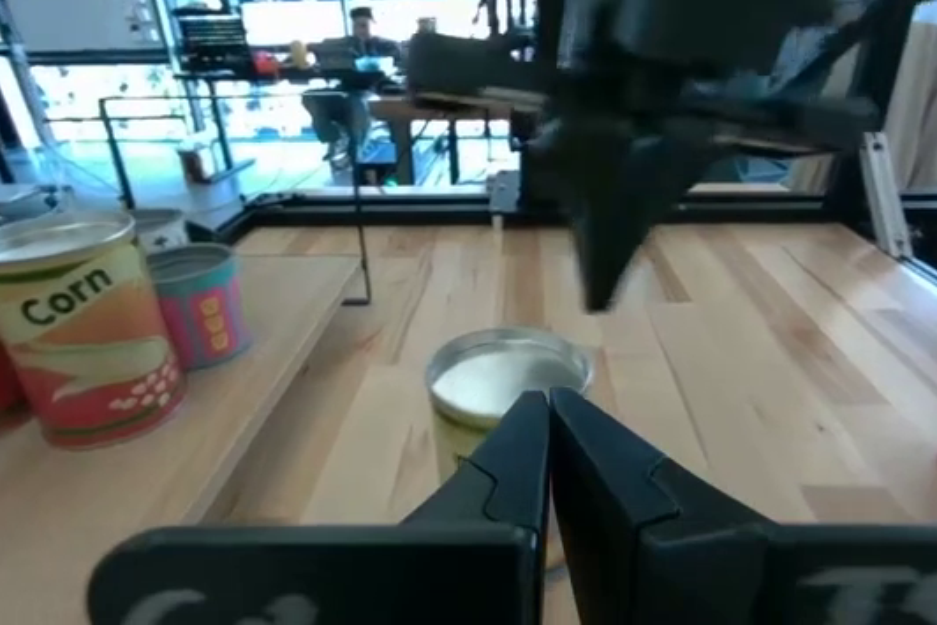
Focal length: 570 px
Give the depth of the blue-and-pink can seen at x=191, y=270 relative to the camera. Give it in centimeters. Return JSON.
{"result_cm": 33.9}

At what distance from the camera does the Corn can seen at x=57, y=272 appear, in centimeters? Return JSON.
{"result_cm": 24.1}

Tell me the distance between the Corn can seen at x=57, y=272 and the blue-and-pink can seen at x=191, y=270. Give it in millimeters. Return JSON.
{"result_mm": 98}

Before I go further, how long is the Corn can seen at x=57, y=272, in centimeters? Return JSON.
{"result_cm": 11.3}

